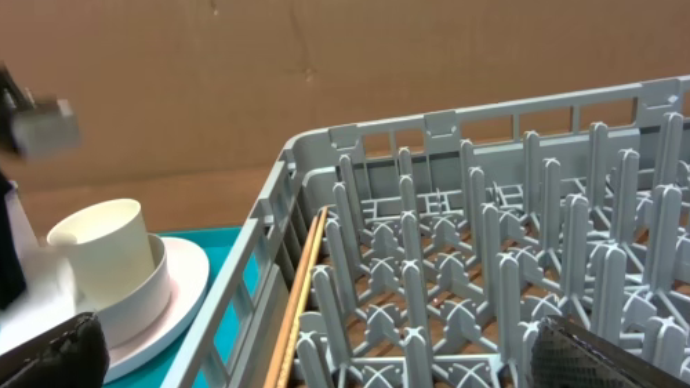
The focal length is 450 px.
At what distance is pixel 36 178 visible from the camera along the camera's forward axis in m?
0.730

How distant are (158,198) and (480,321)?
49.0 centimetres

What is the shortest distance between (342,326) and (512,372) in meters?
0.103

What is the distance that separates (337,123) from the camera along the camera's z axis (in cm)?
62.0

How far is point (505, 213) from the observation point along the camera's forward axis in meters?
0.383

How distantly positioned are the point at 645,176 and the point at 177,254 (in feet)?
1.464

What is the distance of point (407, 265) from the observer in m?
0.253

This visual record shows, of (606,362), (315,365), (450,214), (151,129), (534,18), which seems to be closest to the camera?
(606,362)

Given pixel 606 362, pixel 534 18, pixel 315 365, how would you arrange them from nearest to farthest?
pixel 606 362 < pixel 315 365 < pixel 534 18

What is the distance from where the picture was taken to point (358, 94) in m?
0.596

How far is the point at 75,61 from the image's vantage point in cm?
61.6

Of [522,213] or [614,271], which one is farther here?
[522,213]

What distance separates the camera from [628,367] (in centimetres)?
7.3

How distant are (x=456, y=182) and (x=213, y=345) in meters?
0.302

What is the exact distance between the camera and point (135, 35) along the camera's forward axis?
1.926 ft

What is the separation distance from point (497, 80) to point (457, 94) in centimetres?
5.0

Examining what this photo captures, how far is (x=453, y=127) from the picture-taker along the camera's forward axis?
43.4 centimetres

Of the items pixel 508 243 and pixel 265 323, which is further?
pixel 508 243

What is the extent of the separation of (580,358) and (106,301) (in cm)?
38.9

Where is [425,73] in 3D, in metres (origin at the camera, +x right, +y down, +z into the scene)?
(0.102, -0.154, 0.572)

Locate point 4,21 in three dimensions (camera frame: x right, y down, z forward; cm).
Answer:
(-48.8, -24.7, 59.7)

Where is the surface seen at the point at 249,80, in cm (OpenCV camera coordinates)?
(-13.2, -15.6, 60.3)

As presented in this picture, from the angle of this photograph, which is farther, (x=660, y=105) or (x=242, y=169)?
(x=242, y=169)
